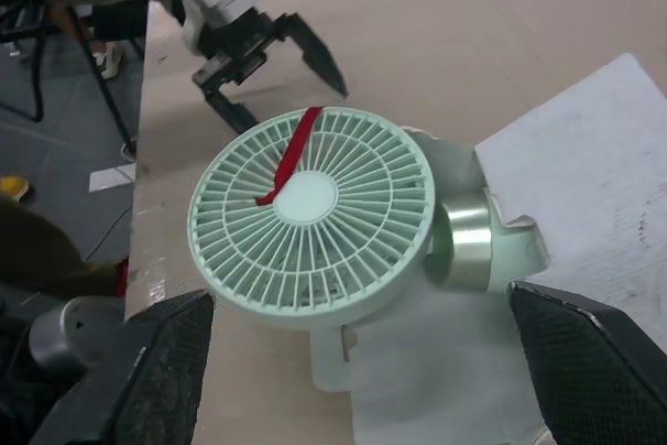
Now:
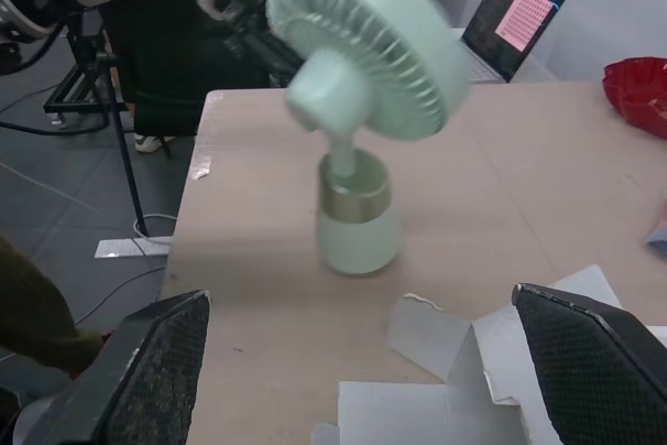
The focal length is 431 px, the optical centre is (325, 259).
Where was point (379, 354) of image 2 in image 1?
hidden
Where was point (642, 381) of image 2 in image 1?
on the gripper
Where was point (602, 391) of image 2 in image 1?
on the gripper
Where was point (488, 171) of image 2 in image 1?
[484, 5]
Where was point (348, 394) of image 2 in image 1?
hidden
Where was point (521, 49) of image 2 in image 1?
out of view
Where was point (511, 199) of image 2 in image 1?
[513, 32]
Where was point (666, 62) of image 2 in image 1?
out of view
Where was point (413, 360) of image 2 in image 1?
hidden
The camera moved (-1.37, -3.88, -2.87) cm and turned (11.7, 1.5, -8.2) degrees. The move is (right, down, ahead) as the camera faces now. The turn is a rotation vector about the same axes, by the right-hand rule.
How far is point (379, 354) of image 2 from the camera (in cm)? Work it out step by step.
Same point in image 1: hidden, so can't triangulate
Depth: about 34.3 cm
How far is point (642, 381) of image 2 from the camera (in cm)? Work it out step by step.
Same point in image 1: it moves with the camera, so can't triangulate
Depth: about 6.2 cm
